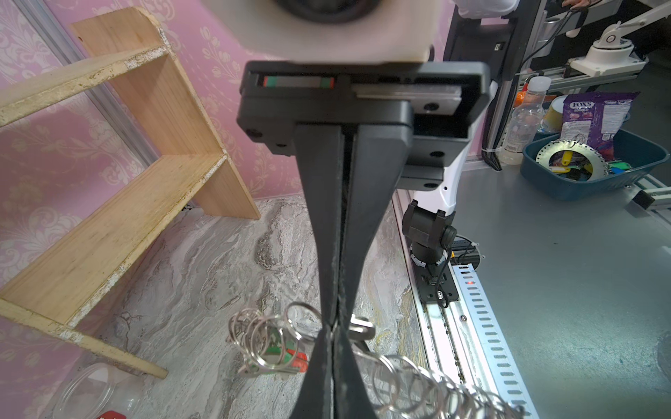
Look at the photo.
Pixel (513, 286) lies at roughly 443 millimetres from the camera.
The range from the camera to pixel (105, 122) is 629 millimetres.
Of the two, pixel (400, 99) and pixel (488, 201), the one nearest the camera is pixel (400, 99).
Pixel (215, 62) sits 570 millimetres from the camera.
